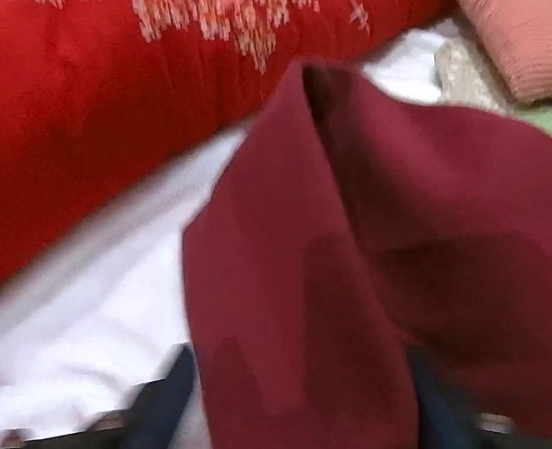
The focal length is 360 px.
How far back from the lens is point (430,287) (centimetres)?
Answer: Its depth is about 10.5 cm.
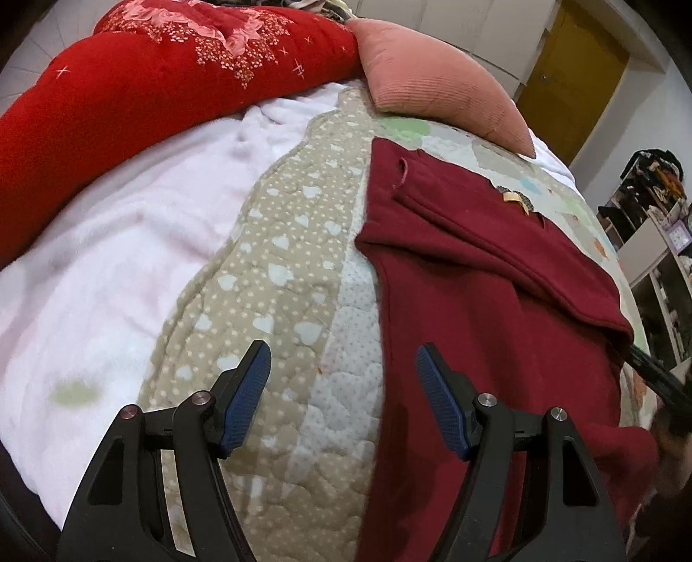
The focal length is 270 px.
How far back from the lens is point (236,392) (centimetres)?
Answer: Its depth is about 8.0 cm.
